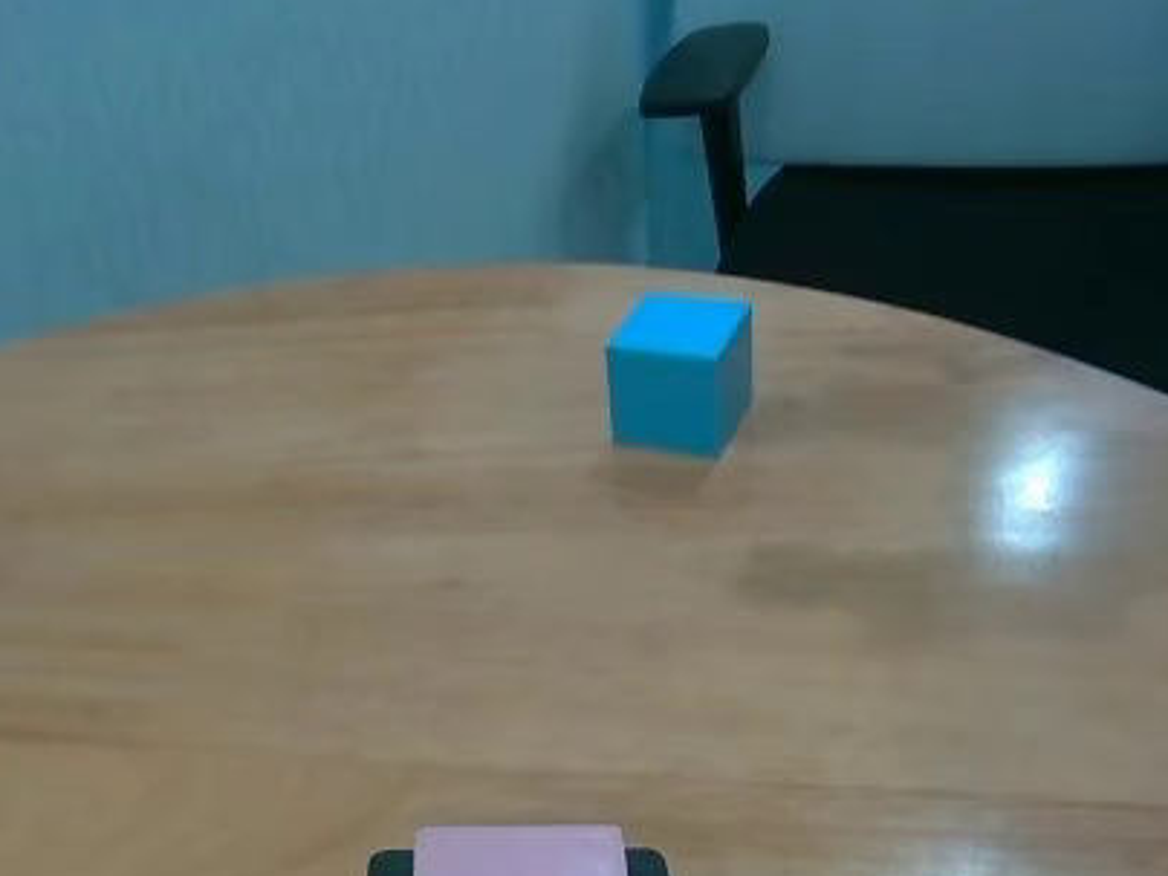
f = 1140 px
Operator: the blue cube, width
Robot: 3.8 cm
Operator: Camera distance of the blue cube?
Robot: 28.4 cm
